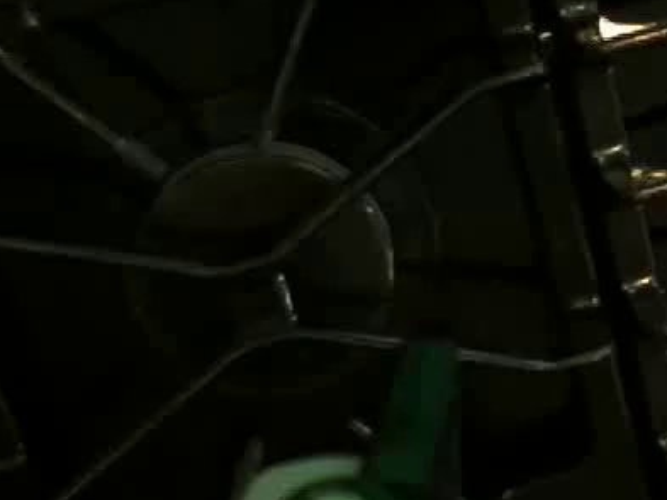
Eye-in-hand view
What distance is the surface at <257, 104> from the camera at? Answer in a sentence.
From the lens, the surface at <257, 104> is about 42.8 centimeters away.
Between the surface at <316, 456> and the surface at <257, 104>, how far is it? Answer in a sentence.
The surface at <257, 104> and the surface at <316, 456> sit about 12.8 centimeters from each other.
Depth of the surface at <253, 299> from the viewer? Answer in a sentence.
The distance from the camera to the surface at <253, 299> is 42.1 centimeters.
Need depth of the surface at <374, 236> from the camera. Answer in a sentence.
The distance between the lens and the surface at <374, 236> is 43.7 centimeters.
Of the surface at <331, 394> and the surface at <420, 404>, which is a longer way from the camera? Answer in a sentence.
Out of the surface at <331, 394> and the surface at <420, 404>, the one further from the camera is the surface at <331, 394>.
